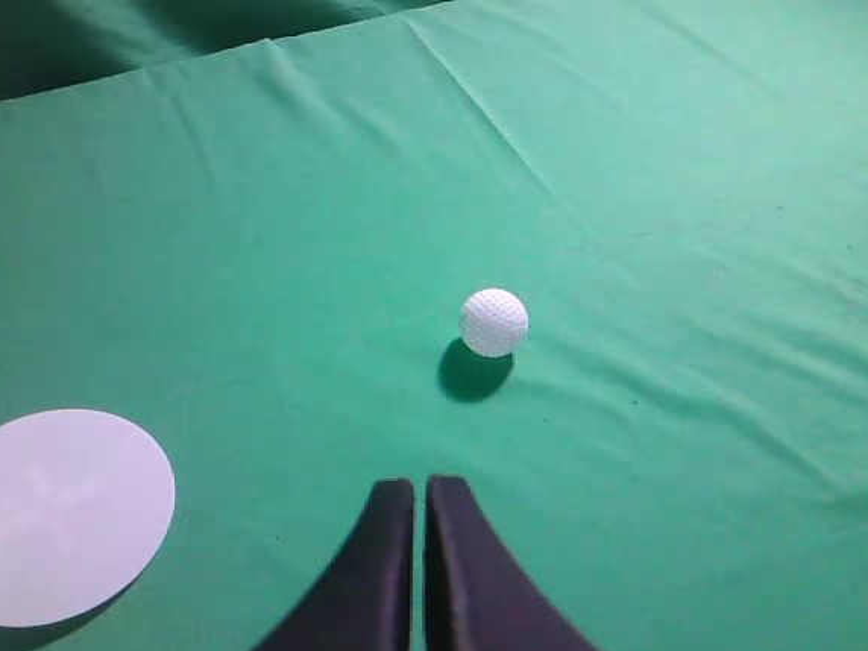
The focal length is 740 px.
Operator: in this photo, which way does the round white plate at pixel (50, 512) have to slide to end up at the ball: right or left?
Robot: right
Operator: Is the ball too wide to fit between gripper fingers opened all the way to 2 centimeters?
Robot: yes
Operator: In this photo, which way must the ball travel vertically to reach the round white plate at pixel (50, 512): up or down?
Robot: down
